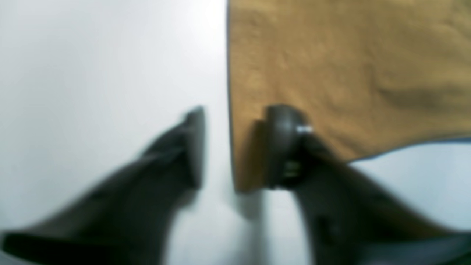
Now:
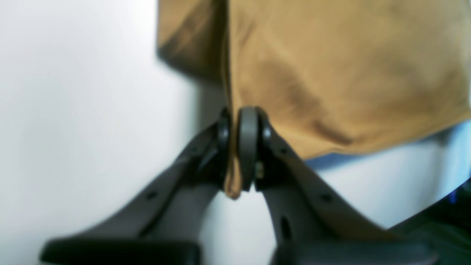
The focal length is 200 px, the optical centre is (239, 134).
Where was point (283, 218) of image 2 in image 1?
on the gripper
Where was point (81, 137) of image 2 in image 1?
out of view
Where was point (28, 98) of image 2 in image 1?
out of view
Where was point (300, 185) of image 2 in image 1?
on the gripper
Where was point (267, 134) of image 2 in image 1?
moved
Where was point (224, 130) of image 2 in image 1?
moved
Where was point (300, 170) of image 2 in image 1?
on the gripper
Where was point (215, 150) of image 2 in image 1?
on the gripper
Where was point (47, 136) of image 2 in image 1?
out of view
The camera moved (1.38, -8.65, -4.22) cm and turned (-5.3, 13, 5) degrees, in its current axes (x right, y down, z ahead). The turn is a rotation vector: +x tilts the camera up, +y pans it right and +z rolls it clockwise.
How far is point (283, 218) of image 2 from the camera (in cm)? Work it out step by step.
Match in image 1: it moves with the camera, so can't triangulate
Depth by eye ≈ 8.1 cm
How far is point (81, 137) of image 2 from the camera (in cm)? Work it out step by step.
Match in image 1: out of view, so can't triangulate
Depth by eye ≈ 12.5 cm
